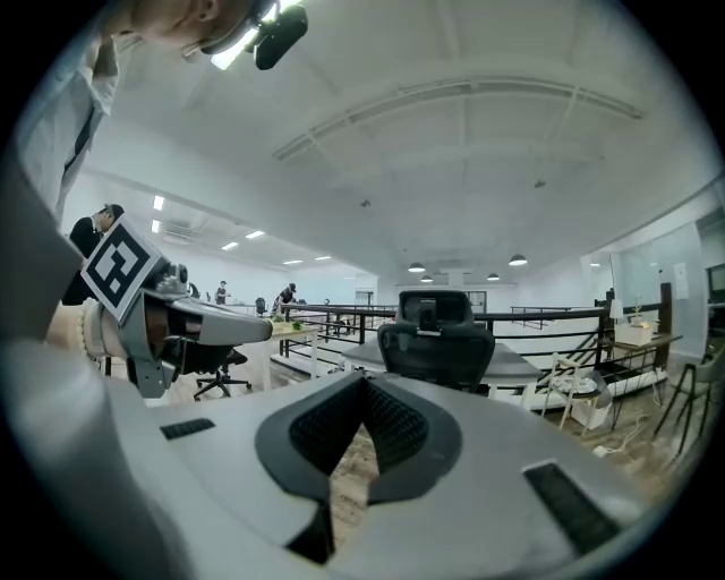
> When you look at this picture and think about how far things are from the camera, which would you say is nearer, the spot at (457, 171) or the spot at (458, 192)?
the spot at (457, 171)
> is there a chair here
yep
